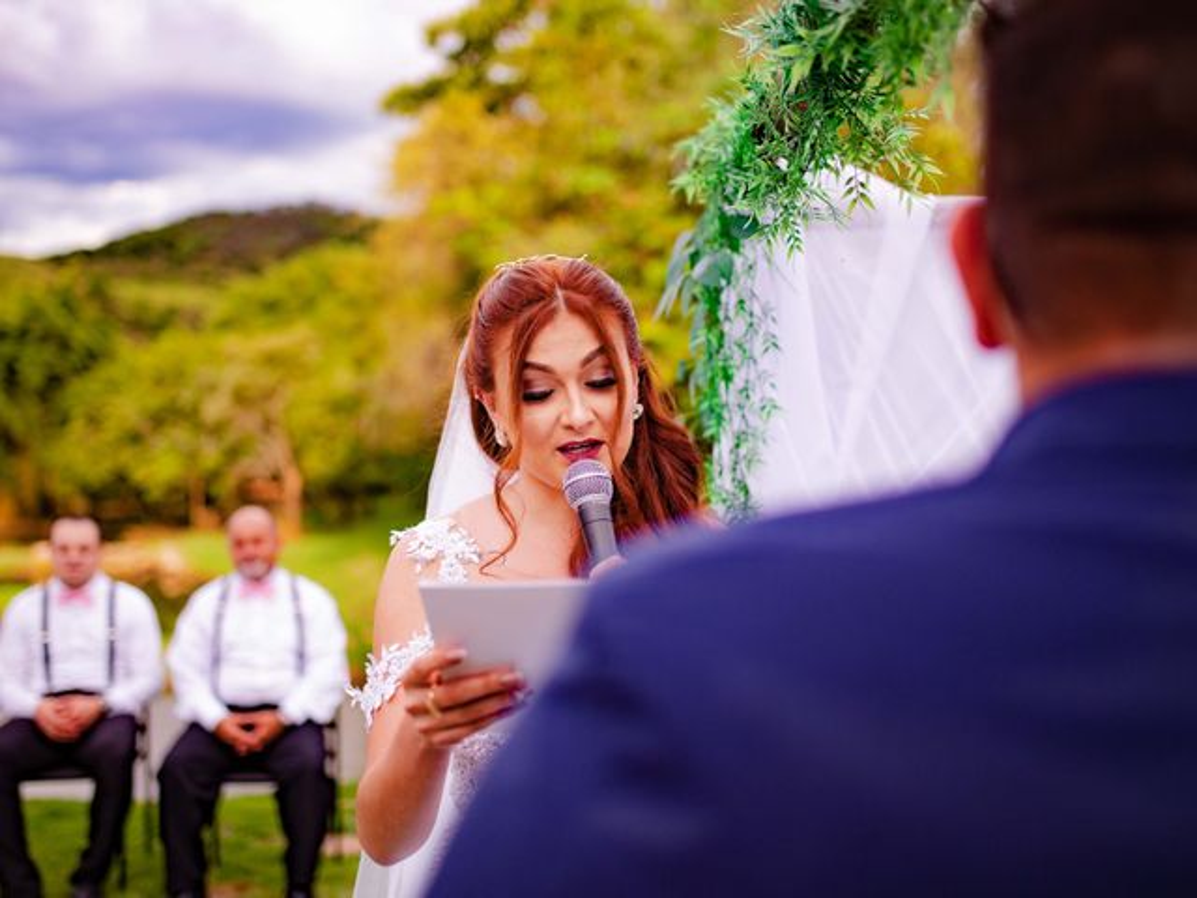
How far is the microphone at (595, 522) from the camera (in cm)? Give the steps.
Edge pixels: (579, 460), (607, 560)
Real span parallel to the image plane: about 18.0 cm
Apparent span = sqrt((607 - 579)^2 + (560 - 460)^2) = 104 px
Focal length: about 1330 px
Depth = focal length * real span / apparent span = 1330 * 18.0 / 104 = 230.2 cm
